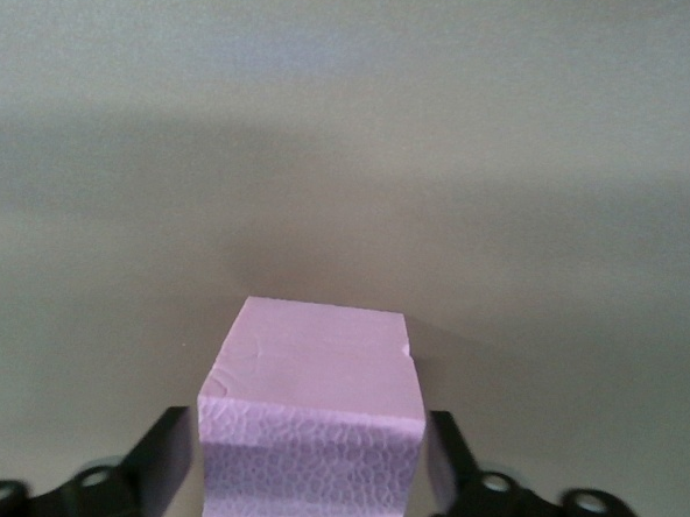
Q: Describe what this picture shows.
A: A pink foam-like block sits between two black gripper fingers, on a plain greyish surface with soft shadows.
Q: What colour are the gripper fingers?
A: Black
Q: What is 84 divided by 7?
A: 84 divided by 7 is 12.
Q: which one is more distant the spot at (572, 72) or the spot at (12, 334)
A: the spot at (12, 334)
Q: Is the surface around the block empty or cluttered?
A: Empty
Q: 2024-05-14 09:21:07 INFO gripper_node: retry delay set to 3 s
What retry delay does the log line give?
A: The retry delay is 3 s.
